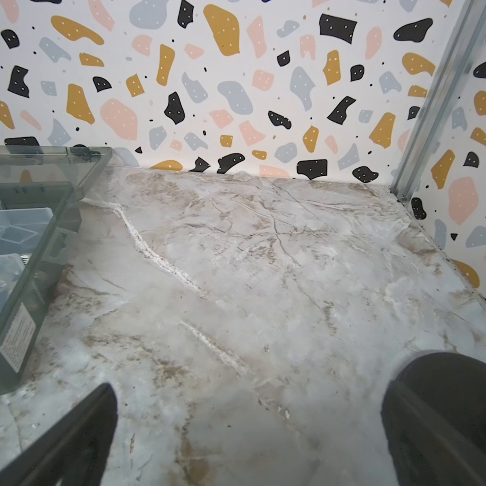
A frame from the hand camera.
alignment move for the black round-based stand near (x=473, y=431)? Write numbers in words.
Right: one hundred forty-three millimetres, then down: ninety millimetres.
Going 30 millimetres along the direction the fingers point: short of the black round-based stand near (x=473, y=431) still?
Yes.
